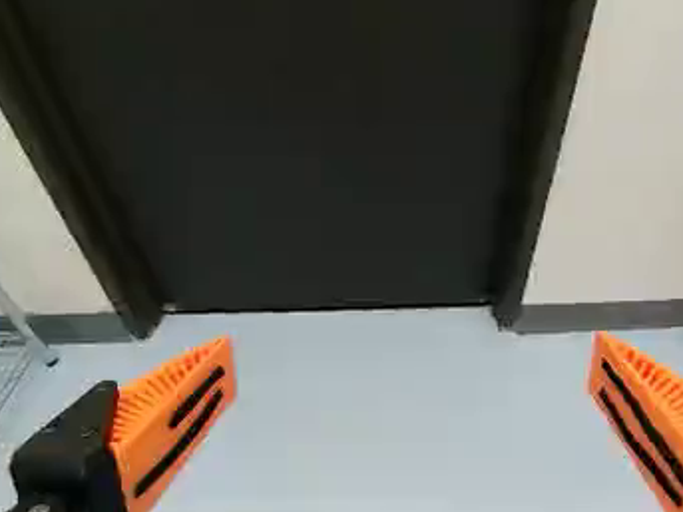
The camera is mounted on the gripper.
**In this photo, does the point at (528, 269) lie less than 2000 mm from the point the shot was taken from?**
Yes

**Find the depth of the point at (435, 401). Use millimetres. Tell me briefly.**
Around 1083 mm.

**the point at (106, 244) or the point at (46, 174) nearer to camera
Answer in a sentence.**
Pretty sure it's the point at (46, 174).

**The point at (106, 244) to the point at (528, 269), how far (millimetres)? Tell me briefly.**
Approximately 951 mm.

**Say the depth of the point at (556, 244). Use millimetres. Answer in a sentence.**
The point at (556, 244) sits about 1019 mm away.

**The point at (212, 148) from the point at (435, 401), distance (millimetres)? Answer in a sentence.**
I'd say 738 mm.

**How far away from the viewer does the point at (212, 148) sit (millimetres)? Tell me briefly.**
1006 mm.

